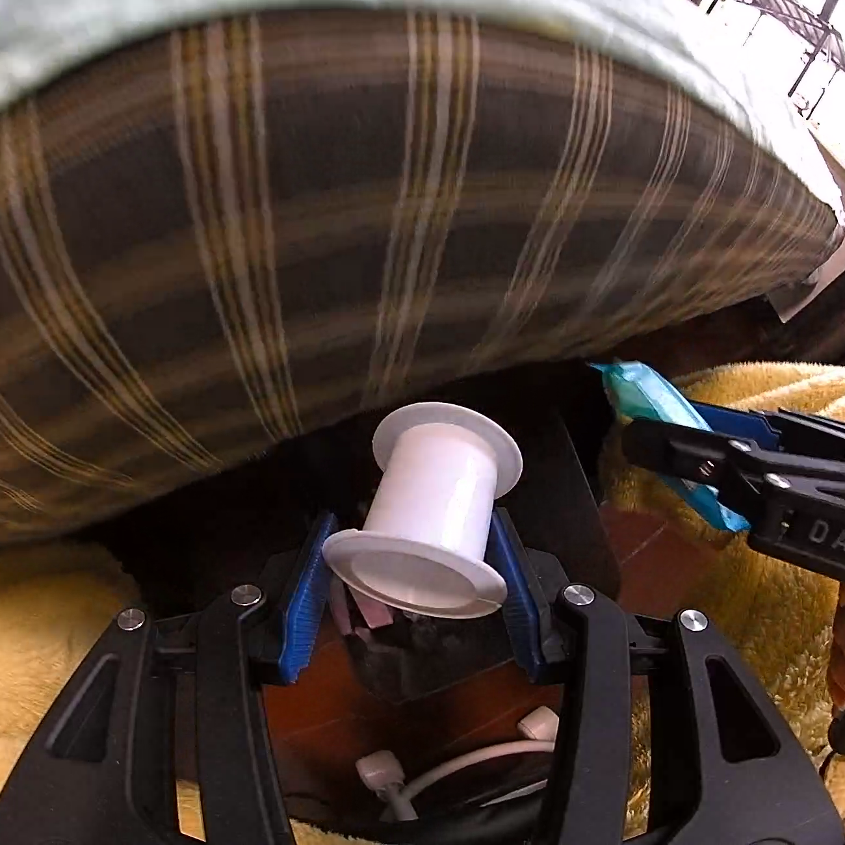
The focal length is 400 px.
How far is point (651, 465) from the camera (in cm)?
12.3
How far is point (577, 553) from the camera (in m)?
0.253
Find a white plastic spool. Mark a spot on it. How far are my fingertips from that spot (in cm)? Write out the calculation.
Where the fingertips would meet: at (413, 523), depth: about 13.1 cm
White plastic spool: at (418, 550), depth: about 8.2 cm
Ahead = object depth - fingertip depth = 8.2 - 13.1 = -4.9 cm
Right of the fingertips: about 0.1 cm
Down from the fingertips: about -0.7 cm
Straight-line distance = sqrt(ahead^2 + right^2 + down^2) = sqrt((-4.9)^2 + 0.1^2 + (-0.7)^2) = 5.0 cm
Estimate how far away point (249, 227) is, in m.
0.065
